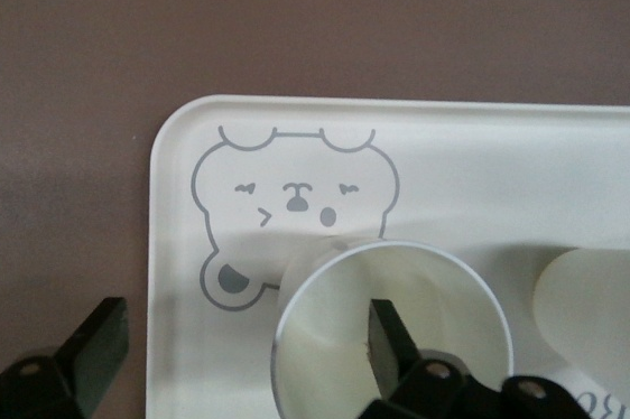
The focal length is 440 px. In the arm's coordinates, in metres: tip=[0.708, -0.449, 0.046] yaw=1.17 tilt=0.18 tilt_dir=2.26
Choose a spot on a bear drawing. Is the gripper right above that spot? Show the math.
Bear drawing: at (294, 206)
Spot straight below the gripper: (246, 294)
Gap right in the image ≈ 0.024 m
Gap up in the image ≈ 0.043 m
Image right, in the arm's axes = (cos(yaw), sin(yaw)) = (cos(1.17), sin(1.17)) = (0.390, 0.921)
Image up, in the arm's axes = (-sin(yaw), cos(yaw)) = (-0.921, 0.390)
Move = gap right × image right + gap up × image up = 0.024 × (0.390, 0.921) + 0.043 × (-0.921, 0.390) = (-0.030, 0.039) m
New position = tip + move = (0.708, -0.449) + (-0.030, 0.039) = (0.678, -0.410) m
Length of the move = √((-0.030)² + 0.039²) = 0.049 m
Lined up (within 0.02 m)? 0.049 ≥ 0.02, so no
